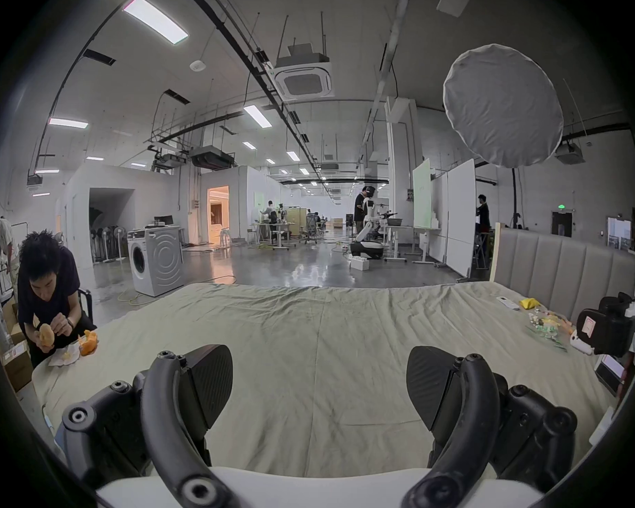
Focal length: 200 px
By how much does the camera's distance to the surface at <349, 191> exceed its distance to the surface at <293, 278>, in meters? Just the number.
4.24
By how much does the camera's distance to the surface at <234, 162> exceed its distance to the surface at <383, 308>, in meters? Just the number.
6.00
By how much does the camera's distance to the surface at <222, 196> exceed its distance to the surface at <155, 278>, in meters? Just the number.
5.13
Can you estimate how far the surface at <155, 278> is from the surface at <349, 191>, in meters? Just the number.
6.85
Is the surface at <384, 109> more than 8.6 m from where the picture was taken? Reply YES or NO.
NO
